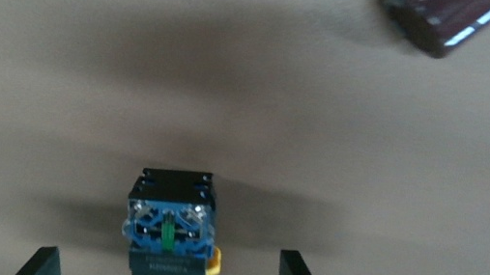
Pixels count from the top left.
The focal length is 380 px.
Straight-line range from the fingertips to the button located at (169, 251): 1.5 cm.
